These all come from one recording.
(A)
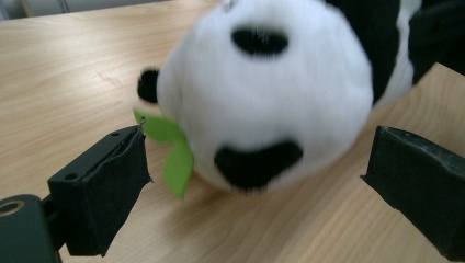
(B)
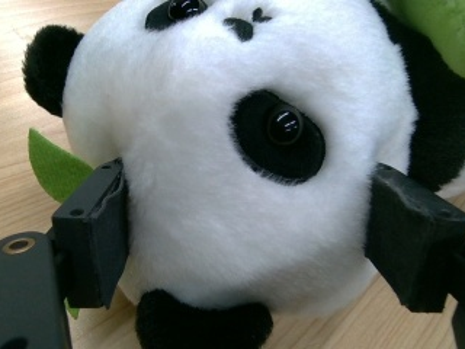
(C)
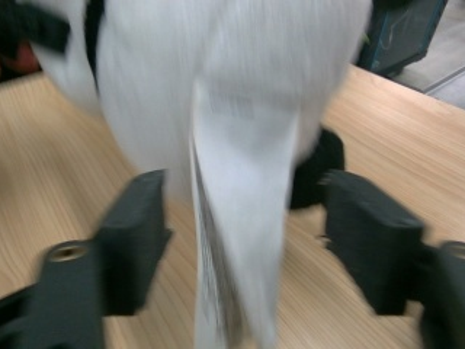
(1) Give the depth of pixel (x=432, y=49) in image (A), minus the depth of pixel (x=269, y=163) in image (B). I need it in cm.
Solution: 7.7 centimetres.
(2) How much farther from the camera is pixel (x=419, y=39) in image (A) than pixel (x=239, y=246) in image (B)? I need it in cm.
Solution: 6.8 centimetres.
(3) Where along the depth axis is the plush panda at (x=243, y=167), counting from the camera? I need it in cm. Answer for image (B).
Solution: Roughly 8.6 centimetres.
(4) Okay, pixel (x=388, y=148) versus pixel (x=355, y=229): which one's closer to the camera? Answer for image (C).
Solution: Pixel (x=355, y=229).
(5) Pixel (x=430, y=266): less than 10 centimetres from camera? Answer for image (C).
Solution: Yep.
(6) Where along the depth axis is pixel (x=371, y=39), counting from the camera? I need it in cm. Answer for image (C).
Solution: Roughly 139.4 centimetres.
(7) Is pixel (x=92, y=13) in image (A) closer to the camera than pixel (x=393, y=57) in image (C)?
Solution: Yep.
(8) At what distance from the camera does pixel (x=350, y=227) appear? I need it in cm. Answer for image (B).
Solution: Roughly 7.7 centimetres.
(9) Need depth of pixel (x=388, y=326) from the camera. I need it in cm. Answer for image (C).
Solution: Roughly 19.7 centimetres.
